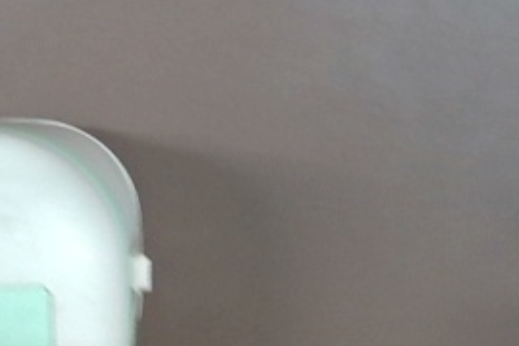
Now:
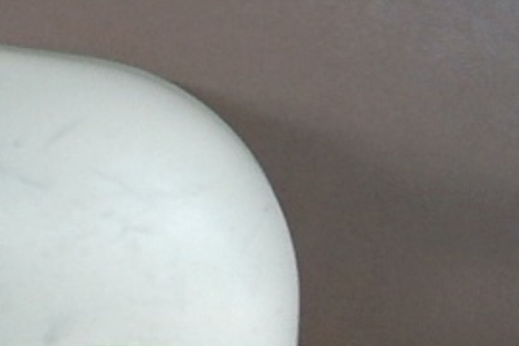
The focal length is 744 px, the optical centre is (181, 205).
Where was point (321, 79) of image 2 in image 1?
[202, 116]
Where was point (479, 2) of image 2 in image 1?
[311, 50]
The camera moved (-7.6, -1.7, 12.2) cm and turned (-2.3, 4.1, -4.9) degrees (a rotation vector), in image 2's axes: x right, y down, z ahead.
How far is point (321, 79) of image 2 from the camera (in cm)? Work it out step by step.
Same point in image 1: (202, 116)
Lens distortion: small
Corrected for the turn = (202, 116) rotated by (2.3, -4.1, 4.9) degrees = (158, 85)
Parallax in x = 158 - 321 = -163 px
Pixels from centre = 158 - 181 = -23 px
Depth = (focal length * move right - pixels from centre * move ahead) / parallax = (744 * (-7.6) - (-23) * 12.2) / (-163) = (-5654.4 - (-280.6)) / (-163) = -5373.8 / (-163) = 33.0 cm
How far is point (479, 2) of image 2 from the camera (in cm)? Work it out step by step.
Same point in image 1: (311, 50)
Lens distortion: small
Corrected for the turn = (311, 50) rotated by (2.3, -4.1, 4.9) degrees = (272, 30)
Parallax in x = 272 - 479 = -207 px
Pixels from centre = 272 - 181 = 91 px
Depth = (focal length * move right - pixels from centre * move ahead) / parallax = (744 * (-7.6) - 91 * 12.2) / (-207) = (-5654.4 - 1110.2) / (-207) = -6764.6 / (-207) = 32.7 cm
